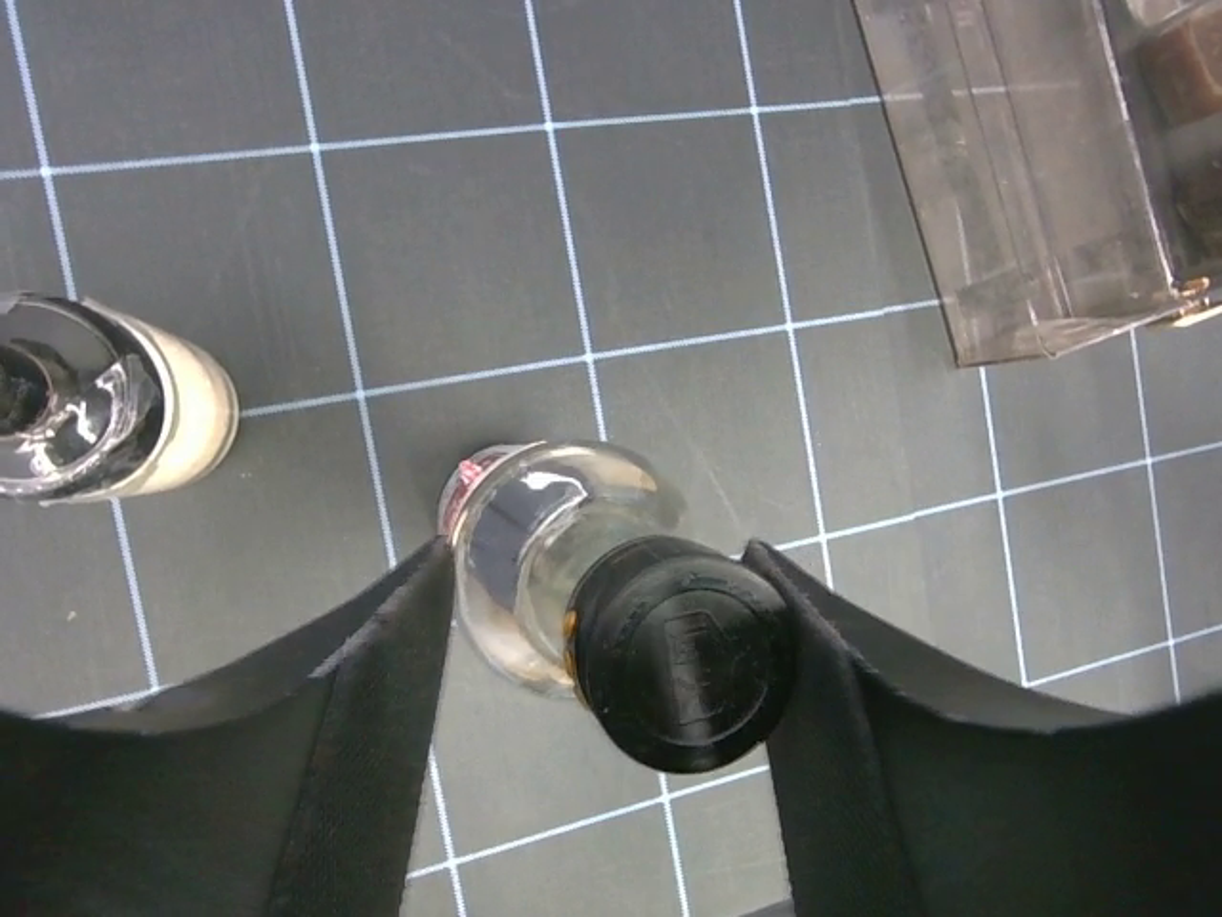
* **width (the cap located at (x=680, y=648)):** 3.1 cm.
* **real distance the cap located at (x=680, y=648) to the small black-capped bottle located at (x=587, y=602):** 1.7 cm.
